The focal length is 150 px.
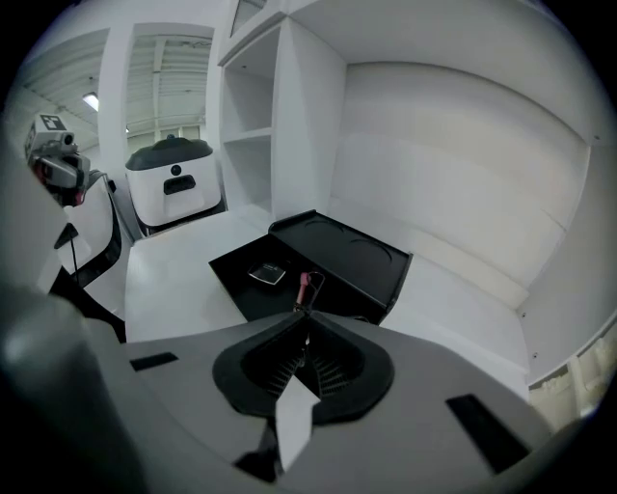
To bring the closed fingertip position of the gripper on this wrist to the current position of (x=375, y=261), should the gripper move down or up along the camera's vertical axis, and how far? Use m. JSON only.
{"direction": "up", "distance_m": 0.023}

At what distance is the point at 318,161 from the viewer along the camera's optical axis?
0.346 meters

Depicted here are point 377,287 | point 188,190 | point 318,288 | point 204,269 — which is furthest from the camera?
point 188,190

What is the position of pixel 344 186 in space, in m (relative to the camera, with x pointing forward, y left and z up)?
(0.423, -0.109, 0.174)

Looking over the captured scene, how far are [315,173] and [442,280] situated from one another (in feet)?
1.356

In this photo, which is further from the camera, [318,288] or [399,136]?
[399,136]

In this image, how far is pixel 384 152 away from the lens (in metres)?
0.315

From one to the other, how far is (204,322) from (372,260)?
0.283 meters

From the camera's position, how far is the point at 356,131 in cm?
33.3

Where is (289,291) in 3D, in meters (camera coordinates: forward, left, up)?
(0.242, 0.033, -0.082)

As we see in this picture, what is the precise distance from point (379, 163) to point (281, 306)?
1.322ft

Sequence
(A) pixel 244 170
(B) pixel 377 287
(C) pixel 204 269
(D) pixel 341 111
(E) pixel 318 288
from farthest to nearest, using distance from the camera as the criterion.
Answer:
(A) pixel 244 170 → (D) pixel 341 111 → (C) pixel 204 269 → (E) pixel 318 288 → (B) pixel 377 287

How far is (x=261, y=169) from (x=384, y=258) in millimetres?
517

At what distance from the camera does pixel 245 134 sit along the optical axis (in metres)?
0.283

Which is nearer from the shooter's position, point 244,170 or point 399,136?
point 399,136

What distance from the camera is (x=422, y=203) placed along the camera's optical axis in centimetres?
30.2

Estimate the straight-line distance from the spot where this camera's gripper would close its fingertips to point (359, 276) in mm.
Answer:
121

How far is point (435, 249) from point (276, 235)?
1.305ft

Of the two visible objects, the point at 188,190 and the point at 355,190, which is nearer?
the point at 355,190

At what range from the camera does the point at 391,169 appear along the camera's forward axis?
1.051ft

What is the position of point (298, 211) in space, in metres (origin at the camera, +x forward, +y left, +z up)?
(0.373, 0.027, 0.083)

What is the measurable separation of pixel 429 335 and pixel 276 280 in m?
0.277

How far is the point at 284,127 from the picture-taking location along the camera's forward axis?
0.233 m

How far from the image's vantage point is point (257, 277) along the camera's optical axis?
236 millimetres

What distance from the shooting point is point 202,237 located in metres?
0.353

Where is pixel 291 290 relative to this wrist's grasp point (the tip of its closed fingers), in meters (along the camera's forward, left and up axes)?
(0.137, 0.023, -0.028)

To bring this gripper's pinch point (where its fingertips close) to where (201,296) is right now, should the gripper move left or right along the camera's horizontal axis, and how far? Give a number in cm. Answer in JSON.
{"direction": "left", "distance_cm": 17.9}
